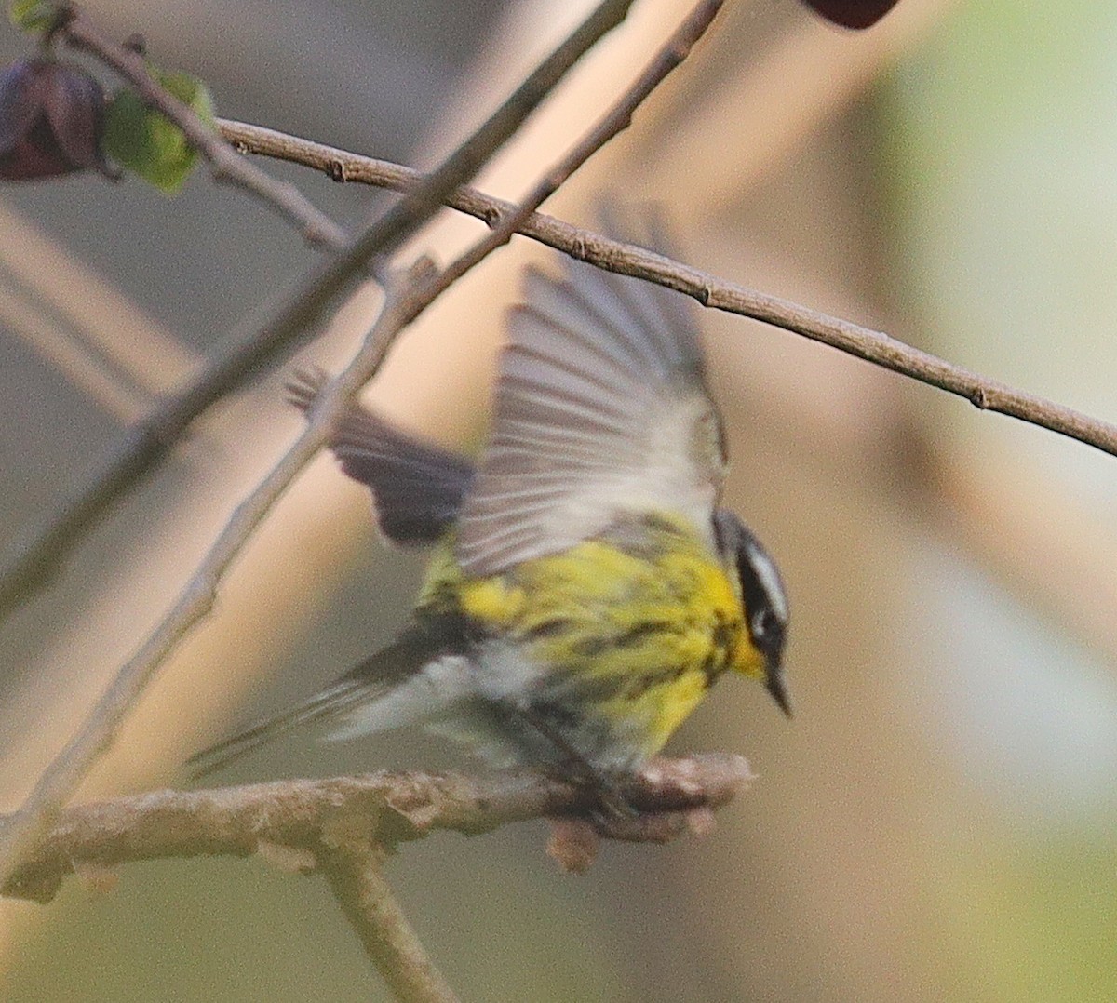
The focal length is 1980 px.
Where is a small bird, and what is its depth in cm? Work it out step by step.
Position in the image: (560, 551)
Opposite edges: (471, 747), (672, 291)
Size in the image = √((672 − 471)² + (747 − 291)²) = 498 px
Physical size ≈ 7.2 cm
Distance from the camera = focal length × physical size ÷ size in the image = 1980 × 7.2 ÷ 498 = 28.6 cm
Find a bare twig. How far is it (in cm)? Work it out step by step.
Position in the image: (382, 921)
Opposite edges: (337, 843), (429, 1002)
Size in the image = √((429 − 337)² + (1002 − 843)²) = 184 px
Physical size ≈ 2.5 cm
Distance from the camera = focal length × physical size ÷ size in the image = 1980 × 2.5 ÷ 184 = 26.9 cm
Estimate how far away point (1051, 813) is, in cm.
31.7
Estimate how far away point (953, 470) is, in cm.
34.3
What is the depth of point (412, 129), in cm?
34.4
